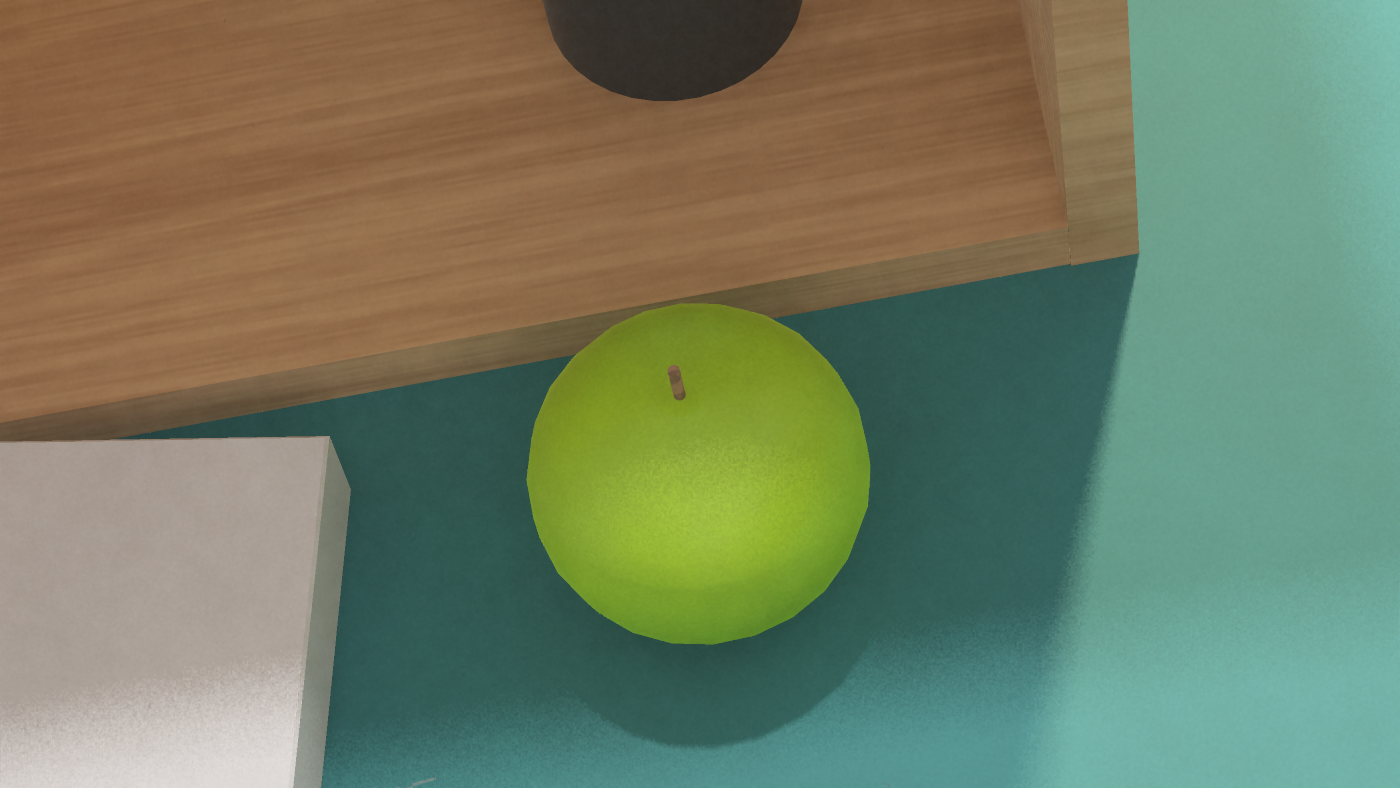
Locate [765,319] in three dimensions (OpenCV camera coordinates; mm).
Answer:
(14, -16, 858)

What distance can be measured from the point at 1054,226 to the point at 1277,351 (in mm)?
56

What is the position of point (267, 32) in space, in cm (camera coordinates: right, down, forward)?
(-10.1, -8.4, 95.7)

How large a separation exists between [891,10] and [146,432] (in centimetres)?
19.5

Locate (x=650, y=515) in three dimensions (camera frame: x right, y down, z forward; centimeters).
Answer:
(-1.0, 2.5, 83.1)

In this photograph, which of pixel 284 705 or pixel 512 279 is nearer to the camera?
pixel 284 705

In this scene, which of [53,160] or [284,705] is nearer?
[284,705]

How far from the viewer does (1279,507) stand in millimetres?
881

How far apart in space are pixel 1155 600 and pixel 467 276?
170 millimetres

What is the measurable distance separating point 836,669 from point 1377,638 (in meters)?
0.114

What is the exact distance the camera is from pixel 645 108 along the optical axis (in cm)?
93.3

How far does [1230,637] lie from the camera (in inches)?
34.16

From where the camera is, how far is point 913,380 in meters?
0.908

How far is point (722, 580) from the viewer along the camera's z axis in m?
0.836

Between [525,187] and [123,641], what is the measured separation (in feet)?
0.464

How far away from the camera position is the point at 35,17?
96.7cm

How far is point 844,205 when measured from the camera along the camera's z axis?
0.914 metres

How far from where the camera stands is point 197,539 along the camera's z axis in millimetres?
879

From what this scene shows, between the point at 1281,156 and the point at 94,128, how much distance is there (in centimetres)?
27.2

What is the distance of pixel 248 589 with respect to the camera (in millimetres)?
871

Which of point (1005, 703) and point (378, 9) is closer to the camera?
point (1005, 703)
